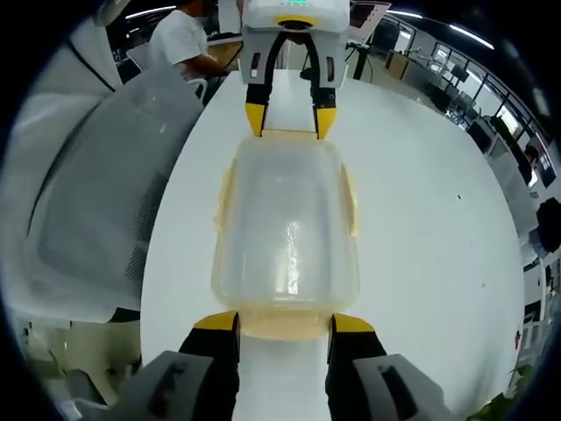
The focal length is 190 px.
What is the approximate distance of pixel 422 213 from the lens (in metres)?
0.246

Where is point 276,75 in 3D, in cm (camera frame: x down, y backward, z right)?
(-45.8, -43.0, -1.5)

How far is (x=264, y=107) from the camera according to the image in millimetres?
161

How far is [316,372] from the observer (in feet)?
0.511

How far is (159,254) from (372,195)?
0.315m

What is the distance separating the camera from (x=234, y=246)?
185 mm

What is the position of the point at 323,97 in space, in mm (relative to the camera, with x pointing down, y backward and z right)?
(-127, -148, 42)

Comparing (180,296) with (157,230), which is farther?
(157,230)

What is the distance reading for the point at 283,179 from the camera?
0.216m

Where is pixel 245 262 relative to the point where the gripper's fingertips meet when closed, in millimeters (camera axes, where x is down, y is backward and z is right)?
(-18, -51, -47)

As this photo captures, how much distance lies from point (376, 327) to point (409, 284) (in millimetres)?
77

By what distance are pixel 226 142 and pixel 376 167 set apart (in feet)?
0.860

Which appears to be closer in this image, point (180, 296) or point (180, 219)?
point (180, 296)

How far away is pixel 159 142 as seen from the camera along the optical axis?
255 mm

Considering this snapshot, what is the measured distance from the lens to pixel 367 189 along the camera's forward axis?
25.7 cm

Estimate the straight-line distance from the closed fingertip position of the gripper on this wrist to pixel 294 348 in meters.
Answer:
0.088

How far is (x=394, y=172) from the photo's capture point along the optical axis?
10.95 inches

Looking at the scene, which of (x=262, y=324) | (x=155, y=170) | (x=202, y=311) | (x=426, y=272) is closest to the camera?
(x=262, y=324)

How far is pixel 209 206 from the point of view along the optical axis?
0.234m

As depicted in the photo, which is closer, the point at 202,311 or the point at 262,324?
the point at 262,324

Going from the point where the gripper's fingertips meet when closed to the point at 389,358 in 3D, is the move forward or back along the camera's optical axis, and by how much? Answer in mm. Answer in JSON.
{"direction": "back", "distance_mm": 79}

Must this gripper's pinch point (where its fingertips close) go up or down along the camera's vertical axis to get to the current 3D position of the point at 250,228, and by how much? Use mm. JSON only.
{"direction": "up", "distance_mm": 52}

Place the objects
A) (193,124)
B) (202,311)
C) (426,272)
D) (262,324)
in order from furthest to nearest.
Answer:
(193,124)
(426,272)
(202,311)
(262,324)

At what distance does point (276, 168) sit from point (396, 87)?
3677mm

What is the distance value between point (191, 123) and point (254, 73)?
263 mm

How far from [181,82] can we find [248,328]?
18.07 inches

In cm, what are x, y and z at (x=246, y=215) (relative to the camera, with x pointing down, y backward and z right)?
(-1.1, -19.8, -3.8)
